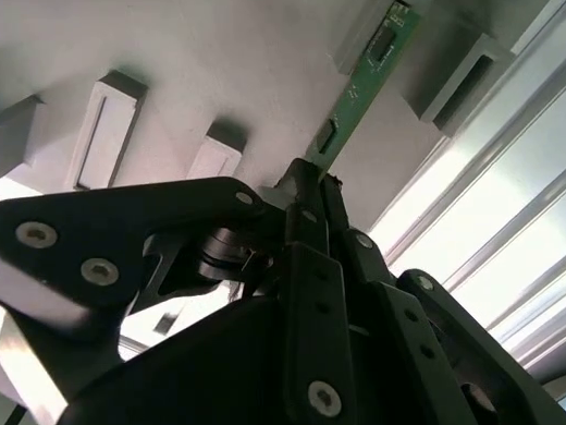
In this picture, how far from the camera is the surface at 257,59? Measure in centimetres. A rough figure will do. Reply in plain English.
Estimated at 17 centimeters.
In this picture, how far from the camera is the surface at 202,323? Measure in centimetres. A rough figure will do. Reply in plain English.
Estimated at 8 centimeters.
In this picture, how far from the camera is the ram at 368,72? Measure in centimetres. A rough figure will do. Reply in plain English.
Estimated at 15 centimeters.
